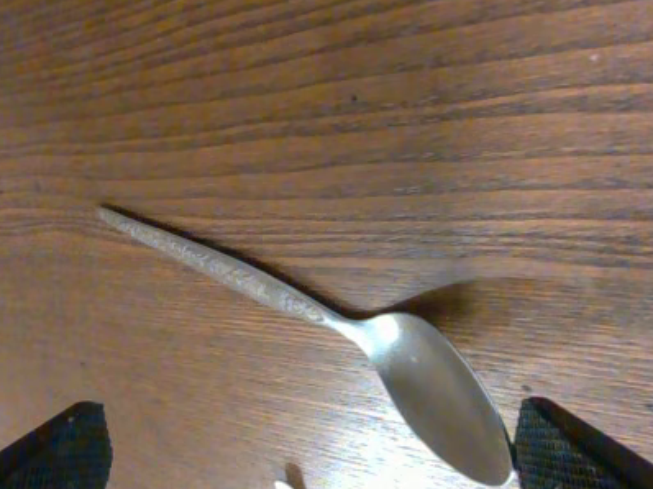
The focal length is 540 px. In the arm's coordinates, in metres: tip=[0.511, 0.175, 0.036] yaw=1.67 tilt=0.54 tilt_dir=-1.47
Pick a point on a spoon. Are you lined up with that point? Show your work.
Spoon: pixel (433, 386)
Where the gripper would land: (395, 325)
Error right in the picture: about 0.012 m
Error up in the picture: about -0.008 m
Picture right, in the arm's axes = (cos(yaw), sin(yaw)) = (cos(1.67), sin(1.67)) = (-0.099, 0.995)
Picture up, in the arm's axes = (-sin(yaw), cos(yaw)) = (-0.995, -0.099)
Move = error right * picture right + error up * picture up = 0.012 * (-0.099, 0.995) + (-0.008) * (-0.995, -0.099) = (0.007, 0.013) m
Goal = tip + move = (0.511, 0.175) + (0.007, 0.013) = (0.518, 0.188) m
Distance to move = sqrt(0.007^2 + 0.013^2) = 0.015 m
Lined up (within 0.02 m)? 0.015 < 0.02, so yes
